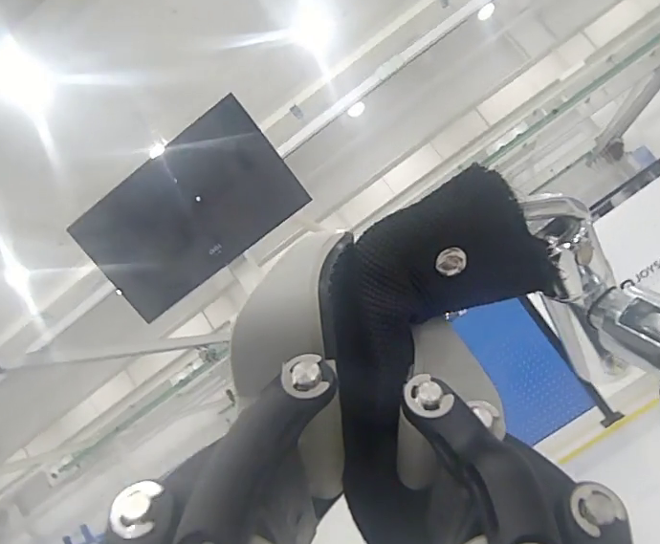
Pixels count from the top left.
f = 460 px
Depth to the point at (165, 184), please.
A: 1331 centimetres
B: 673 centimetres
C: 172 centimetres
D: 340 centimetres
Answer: D
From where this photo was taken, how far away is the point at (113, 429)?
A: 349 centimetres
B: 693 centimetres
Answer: B
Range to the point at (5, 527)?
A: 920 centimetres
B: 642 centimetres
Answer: B
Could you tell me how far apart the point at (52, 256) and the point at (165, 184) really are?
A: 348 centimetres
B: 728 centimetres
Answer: A
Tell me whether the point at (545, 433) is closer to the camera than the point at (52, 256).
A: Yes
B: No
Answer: A
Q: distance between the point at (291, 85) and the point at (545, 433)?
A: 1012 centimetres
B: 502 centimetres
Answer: B
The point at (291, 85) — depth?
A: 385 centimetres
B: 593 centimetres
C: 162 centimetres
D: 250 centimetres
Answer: B
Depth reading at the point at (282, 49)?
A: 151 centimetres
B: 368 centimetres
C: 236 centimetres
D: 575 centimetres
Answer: D
